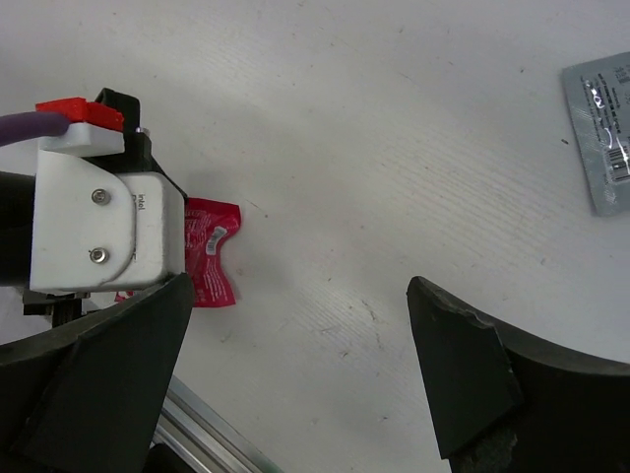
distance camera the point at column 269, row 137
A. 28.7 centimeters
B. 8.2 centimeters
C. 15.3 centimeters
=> A
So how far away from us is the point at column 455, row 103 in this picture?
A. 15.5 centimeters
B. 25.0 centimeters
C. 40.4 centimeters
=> B
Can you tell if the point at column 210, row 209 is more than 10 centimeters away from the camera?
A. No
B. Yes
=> B
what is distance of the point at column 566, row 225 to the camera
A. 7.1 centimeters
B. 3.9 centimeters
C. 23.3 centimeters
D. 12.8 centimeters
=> C
